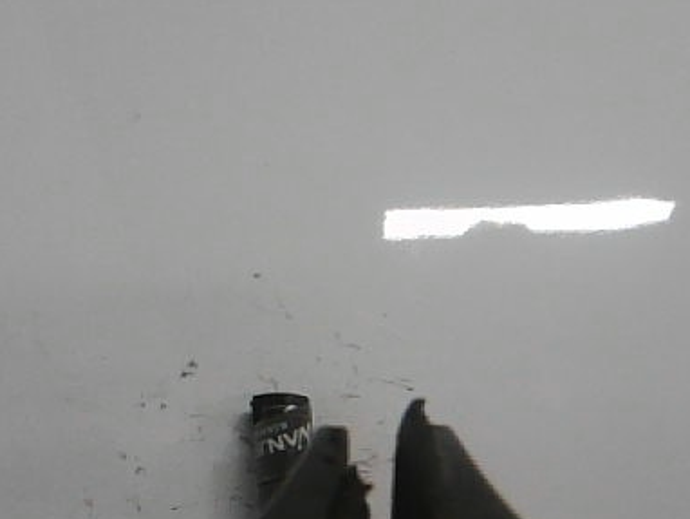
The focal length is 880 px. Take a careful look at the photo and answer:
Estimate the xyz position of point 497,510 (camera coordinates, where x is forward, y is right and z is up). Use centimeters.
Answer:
(9.4, 1.6, -2.7)

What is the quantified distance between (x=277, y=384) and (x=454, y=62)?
13.4 cm

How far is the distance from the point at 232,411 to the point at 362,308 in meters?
0.06

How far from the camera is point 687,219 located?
326 mm

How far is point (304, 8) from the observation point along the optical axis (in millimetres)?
319

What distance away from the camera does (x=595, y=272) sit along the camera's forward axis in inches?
12.88

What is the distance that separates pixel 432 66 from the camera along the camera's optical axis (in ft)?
1.05

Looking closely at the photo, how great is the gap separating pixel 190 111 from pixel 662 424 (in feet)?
0.69

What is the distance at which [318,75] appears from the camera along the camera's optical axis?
32.0cm

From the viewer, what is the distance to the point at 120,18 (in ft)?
1.04

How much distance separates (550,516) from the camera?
1.084ft

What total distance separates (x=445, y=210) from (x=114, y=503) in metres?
0.16

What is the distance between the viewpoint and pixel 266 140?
12.65 inches

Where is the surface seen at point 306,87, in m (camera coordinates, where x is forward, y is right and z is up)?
(0.321, -0.014, 0.061)

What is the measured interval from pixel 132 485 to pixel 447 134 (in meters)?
0.17

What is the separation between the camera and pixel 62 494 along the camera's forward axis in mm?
325

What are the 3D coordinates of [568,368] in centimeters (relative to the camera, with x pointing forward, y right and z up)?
(32.8, 8.4, -4.1)

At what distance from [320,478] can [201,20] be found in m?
0.24
